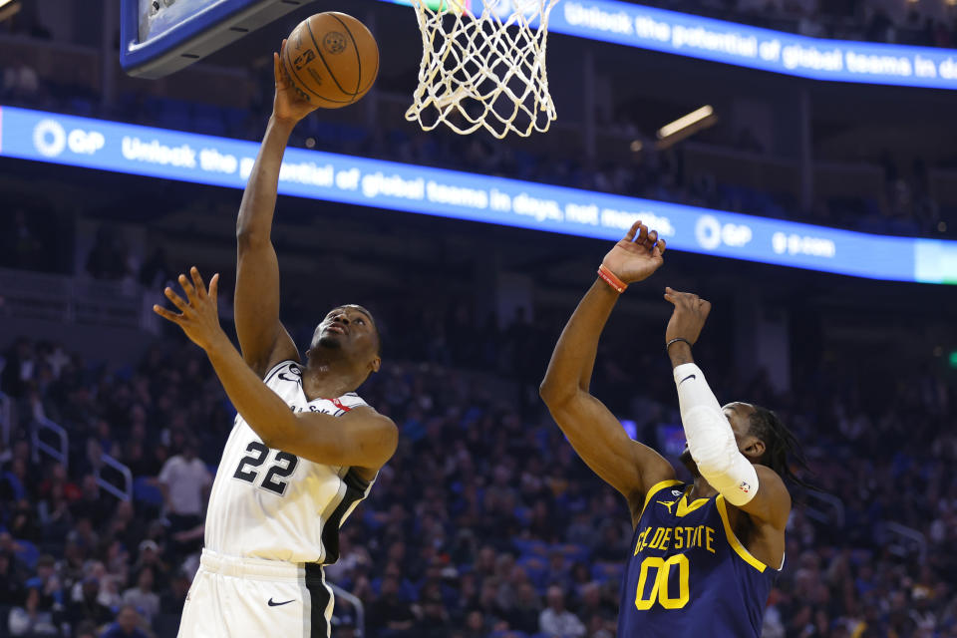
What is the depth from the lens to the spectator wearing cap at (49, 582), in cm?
1622.6
